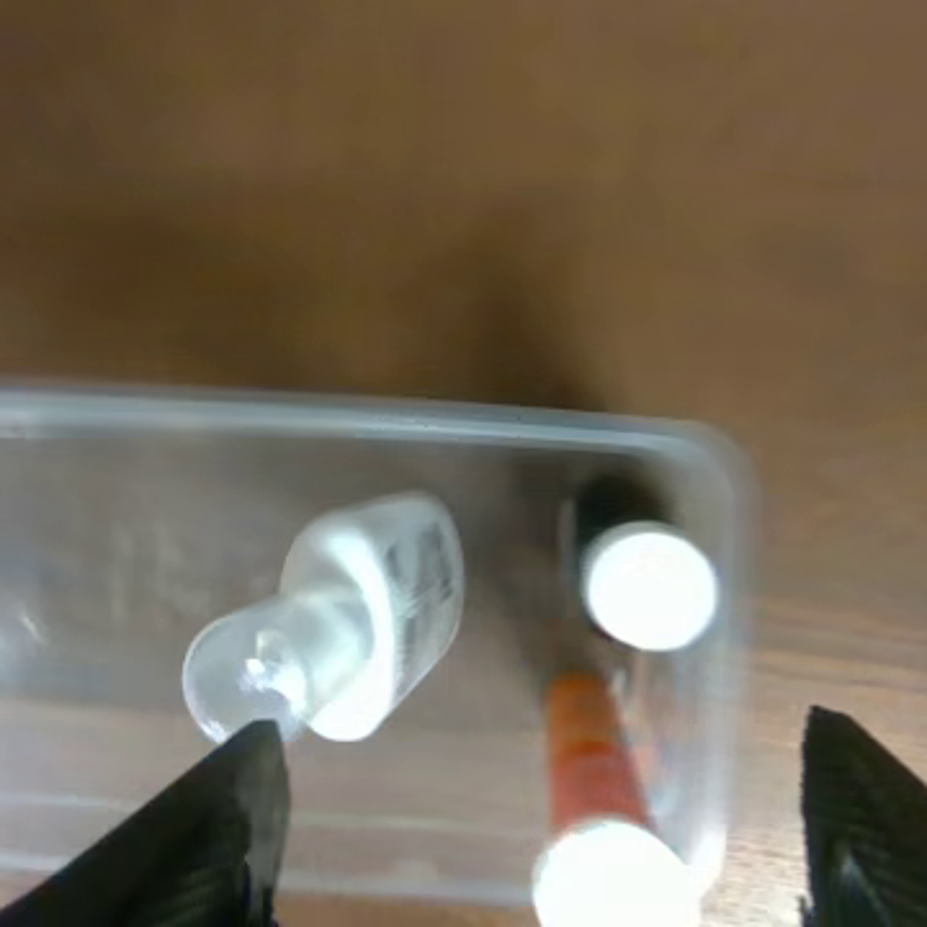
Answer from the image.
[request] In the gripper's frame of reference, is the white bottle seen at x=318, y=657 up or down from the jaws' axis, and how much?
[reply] Down: 47 mm.
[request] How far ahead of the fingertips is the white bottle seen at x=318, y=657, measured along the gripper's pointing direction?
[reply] About 80 mm.
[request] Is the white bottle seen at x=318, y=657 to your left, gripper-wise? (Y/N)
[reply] Y.
